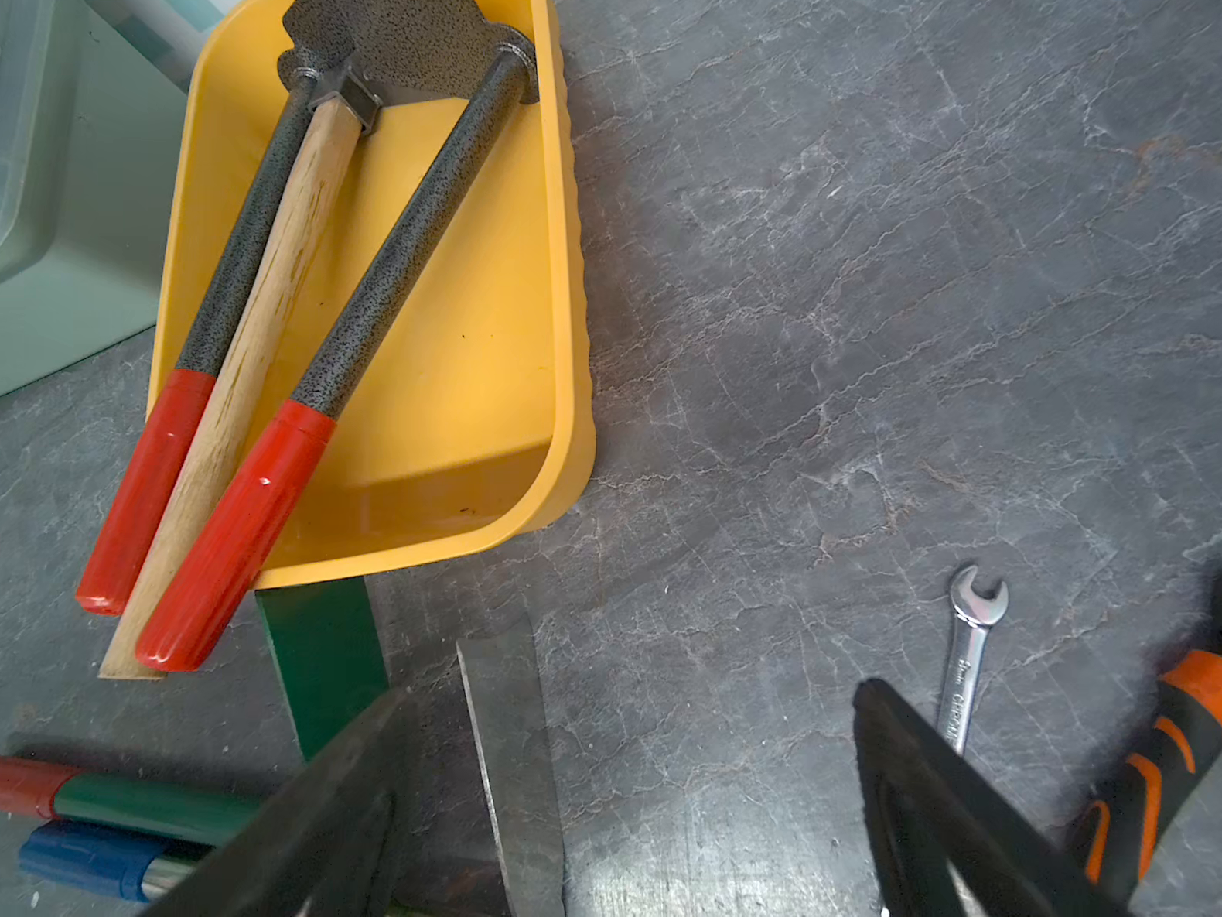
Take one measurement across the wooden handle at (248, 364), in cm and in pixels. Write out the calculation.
Real size: about 33.0 cm
Edge pixels: (128, 678), (348, 107)
Size in the image = sqrt((348 - 128)^2 + (678 - 107)^2) = 612 px
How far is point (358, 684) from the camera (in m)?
0.269
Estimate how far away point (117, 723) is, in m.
0.340
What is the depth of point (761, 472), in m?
0.251
